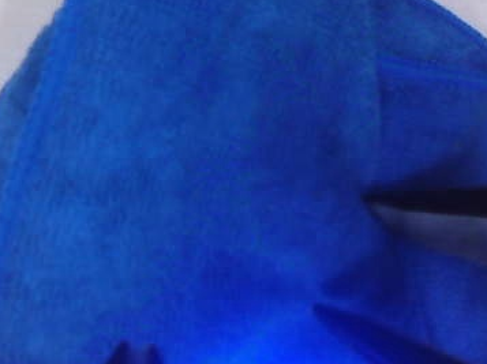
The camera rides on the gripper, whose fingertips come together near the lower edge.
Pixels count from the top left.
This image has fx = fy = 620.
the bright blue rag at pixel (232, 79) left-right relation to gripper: Right
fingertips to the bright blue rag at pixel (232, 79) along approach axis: 0.083 m
